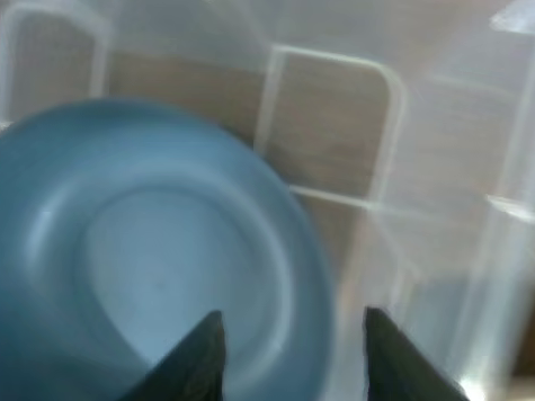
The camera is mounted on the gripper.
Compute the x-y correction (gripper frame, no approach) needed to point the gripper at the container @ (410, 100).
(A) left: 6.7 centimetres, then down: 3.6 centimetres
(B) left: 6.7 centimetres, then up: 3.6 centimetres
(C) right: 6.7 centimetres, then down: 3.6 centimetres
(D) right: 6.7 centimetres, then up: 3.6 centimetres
D
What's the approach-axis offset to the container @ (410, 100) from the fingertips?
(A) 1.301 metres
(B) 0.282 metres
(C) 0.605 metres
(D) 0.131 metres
D
